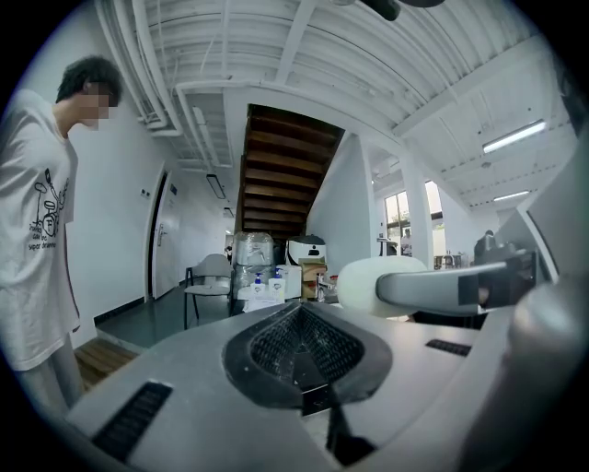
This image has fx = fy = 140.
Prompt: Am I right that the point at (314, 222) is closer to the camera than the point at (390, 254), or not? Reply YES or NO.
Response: NO.

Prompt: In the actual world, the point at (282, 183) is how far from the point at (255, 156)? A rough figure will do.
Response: About 0.6 m.

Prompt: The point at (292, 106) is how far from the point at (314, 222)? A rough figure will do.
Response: About 1.9 m.

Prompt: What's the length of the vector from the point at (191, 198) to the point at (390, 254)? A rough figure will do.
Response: About 3.9 m.

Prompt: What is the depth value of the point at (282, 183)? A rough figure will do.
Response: About 2.2 m.

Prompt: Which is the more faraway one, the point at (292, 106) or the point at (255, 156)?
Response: The point at (255, 156).

